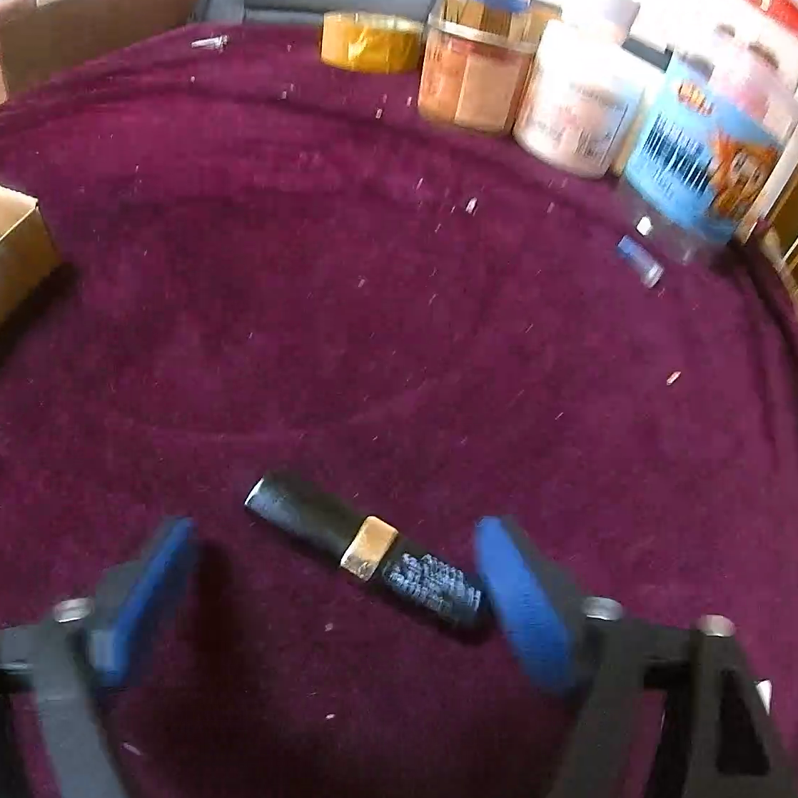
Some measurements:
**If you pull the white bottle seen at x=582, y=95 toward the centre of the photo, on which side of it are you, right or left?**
left

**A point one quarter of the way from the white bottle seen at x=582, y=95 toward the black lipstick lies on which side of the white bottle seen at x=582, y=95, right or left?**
left

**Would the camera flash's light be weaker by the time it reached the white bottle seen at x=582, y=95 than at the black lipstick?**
yes

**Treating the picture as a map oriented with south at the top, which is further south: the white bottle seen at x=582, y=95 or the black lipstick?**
the white bottle

